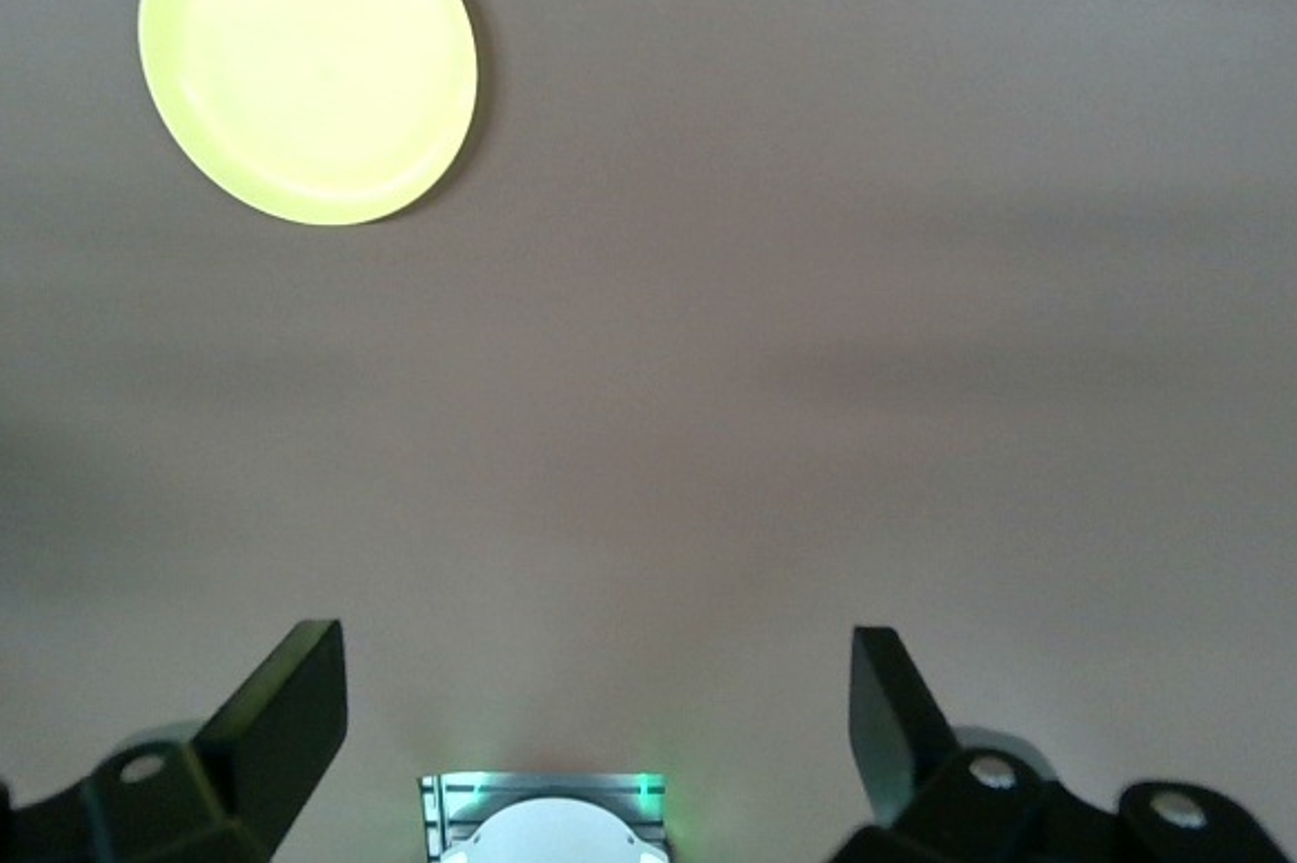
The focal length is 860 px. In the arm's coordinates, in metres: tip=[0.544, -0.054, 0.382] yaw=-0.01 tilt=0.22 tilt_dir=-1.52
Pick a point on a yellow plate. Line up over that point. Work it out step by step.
Yellow plate: pixel (305, 30)
Spot straight below the gripper: (630, 227)
Offset right in the picture ≈ -0.180 m
Offset up in the picture ≈ 0.118 m
Picture right, in the arm's axes = (cos(yaw), sin(yaw)) = (cos(-0.01), sin(-0.01)) = (1.000, -0.010)
Picture up, in the arm's axes = (-sin(yaw), cos(yaw)) = (0.010, 1.000)
Move = offset right × picture right + offset up × picture up = -0.180 × (1.000, -0.010) + 0.118 × (0.010, 1.000) = (-0.179, 0.120) m
Target = tip + move = (0.544, -0.054) + (-0.179, 0.120) = (0.365, 0.066) m
Distance to move = √((-0.179)² + 0.120²) = 0.216 m
Lined up already (within 0.02 m)? 0.216 ≥ 0.02, so no
